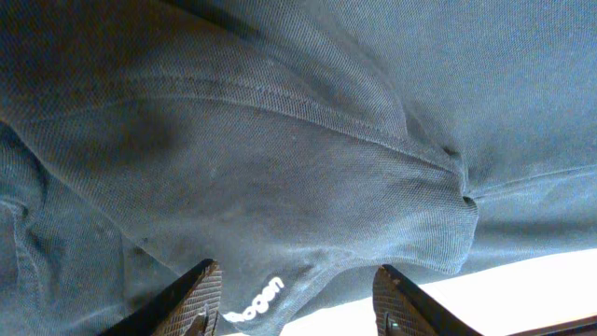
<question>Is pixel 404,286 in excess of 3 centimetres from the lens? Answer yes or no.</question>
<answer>Yes</answer>
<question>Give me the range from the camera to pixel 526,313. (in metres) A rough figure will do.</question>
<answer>About 0.31 metres</answer>
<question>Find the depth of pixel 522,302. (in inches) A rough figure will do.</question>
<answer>About 12 inches</answer>
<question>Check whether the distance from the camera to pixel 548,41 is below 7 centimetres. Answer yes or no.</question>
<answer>No</answer>
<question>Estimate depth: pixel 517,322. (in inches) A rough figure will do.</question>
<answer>About 12 inches</answer>
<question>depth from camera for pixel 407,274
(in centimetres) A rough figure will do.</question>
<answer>About 23 centimetres</answer>
